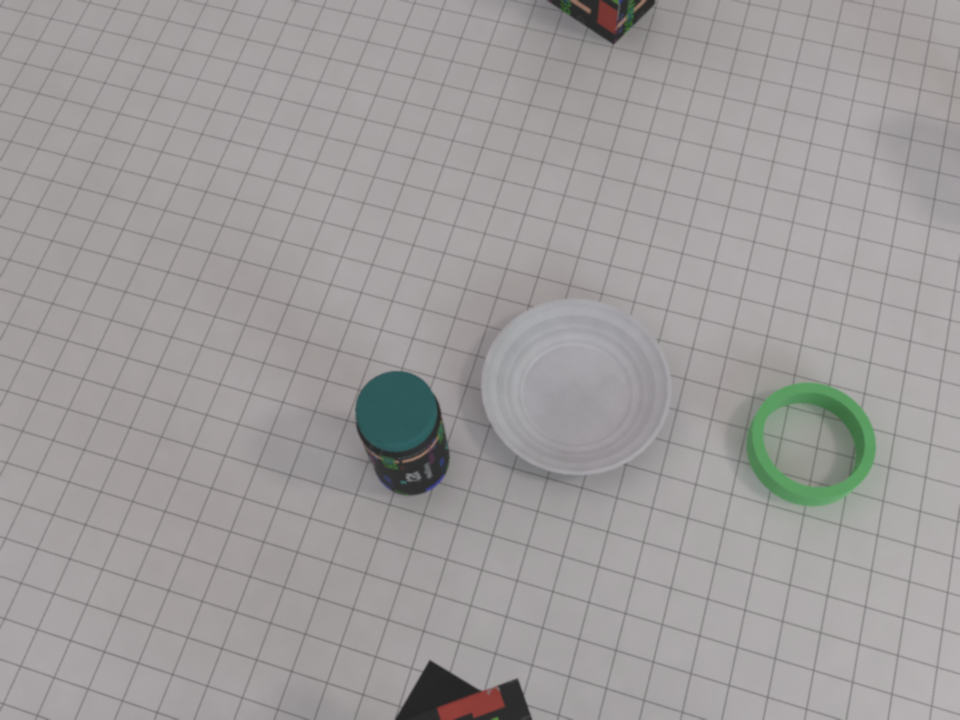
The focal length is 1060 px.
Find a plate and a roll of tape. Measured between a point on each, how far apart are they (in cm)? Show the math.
Plate: pixel (576, 386), depth: about 84.8 cm
Roll of tape: pixel (831, 404), depth: about 82.5 cm
Offset in the image plane: about 19.8 cm
Depth offset = 84.8 - 82.5 = 2.3 cm
Distance = sqrt(offset in the image plane^2 + depth offset^2) = sqrt(19.8^2 + 2.3^2) = 19.9 cm
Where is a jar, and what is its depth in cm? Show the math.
Location: (403, 432)
Edges: (365, 449), (441, 416)
Size in pixels = sqrt((441 - 365)^2 + (449 - 416)^2) = 83 px
True size: about 5.8 cm
Distance = focal length * true size / size in pixels = 1060 * 5.8 / 83 = 74.1 cm
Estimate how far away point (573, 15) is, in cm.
99.3
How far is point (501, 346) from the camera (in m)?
0.845
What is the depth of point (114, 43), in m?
1.006
